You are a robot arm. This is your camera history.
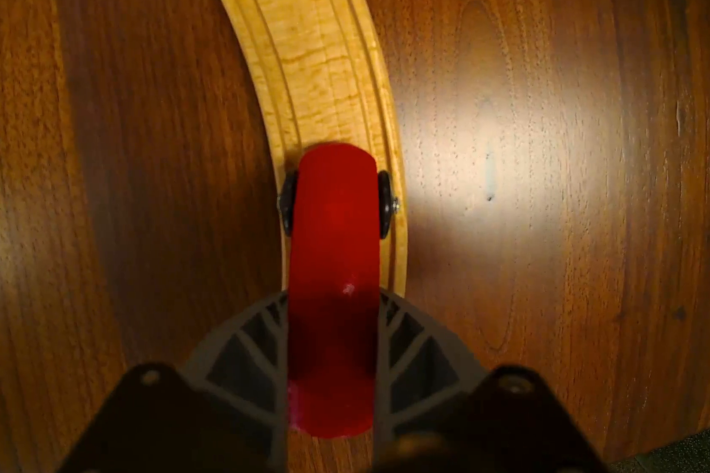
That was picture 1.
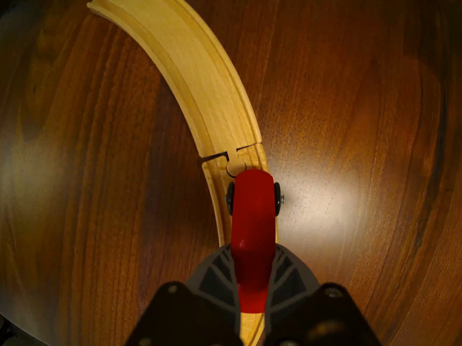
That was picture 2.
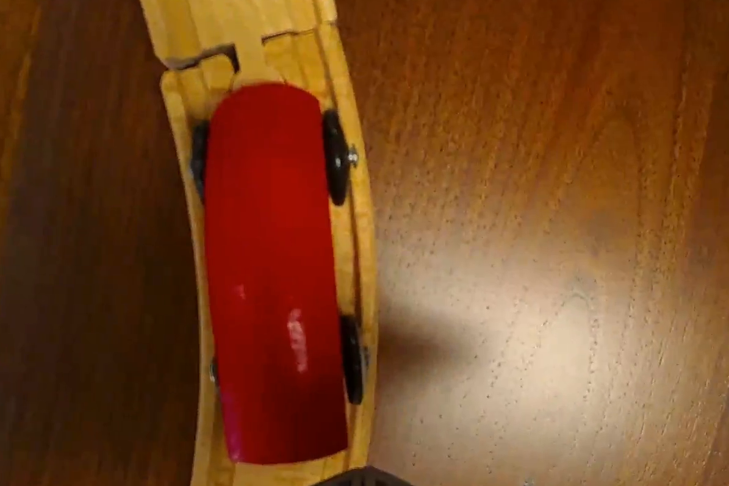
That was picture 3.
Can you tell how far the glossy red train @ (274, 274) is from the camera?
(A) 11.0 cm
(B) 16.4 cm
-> (A)
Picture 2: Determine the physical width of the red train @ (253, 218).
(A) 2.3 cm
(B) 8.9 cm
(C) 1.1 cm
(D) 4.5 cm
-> (A)
